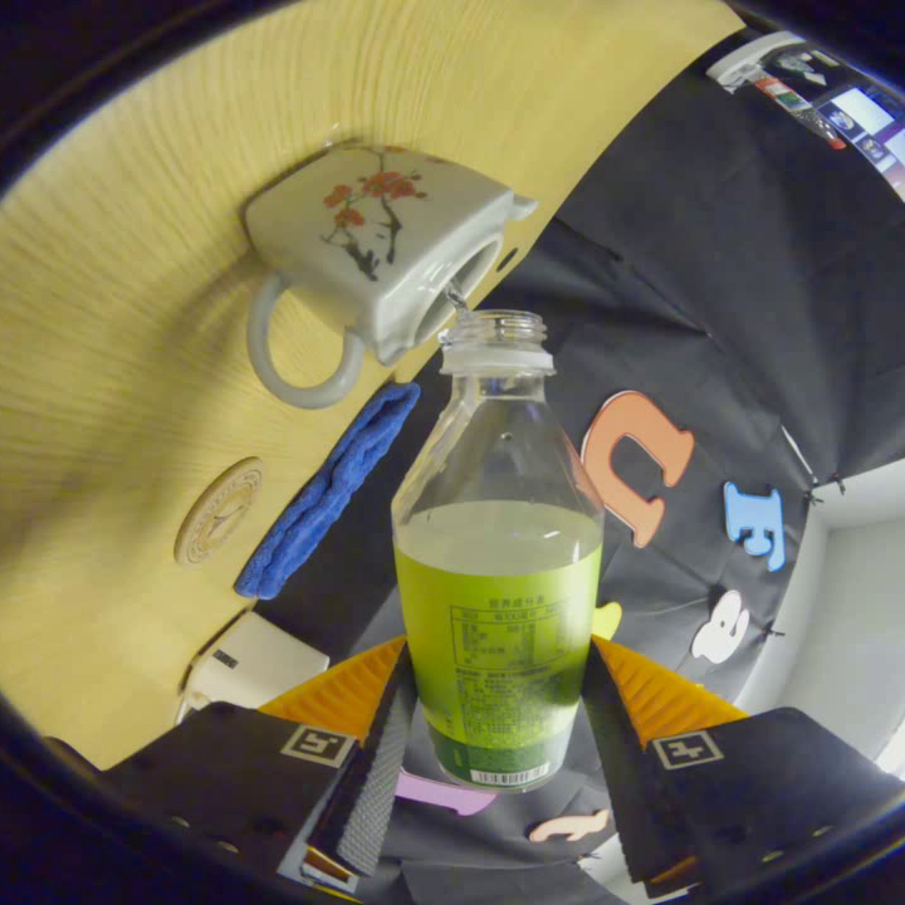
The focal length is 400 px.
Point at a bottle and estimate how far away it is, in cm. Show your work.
Pixel: (495, 504)
Opposite edges: (395, 551), (600, 551)
Size in the image = 600 - 395 = 205 px
Actual size ~ 5.6 cm
Distance = focal length * actual size / size in the image = 400 * 5.6 / 205 = 10.9 cm
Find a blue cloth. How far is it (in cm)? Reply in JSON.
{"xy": [299, 529], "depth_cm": 40.9}
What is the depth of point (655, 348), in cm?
98.4
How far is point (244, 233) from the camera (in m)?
0.09
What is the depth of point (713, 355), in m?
1.10
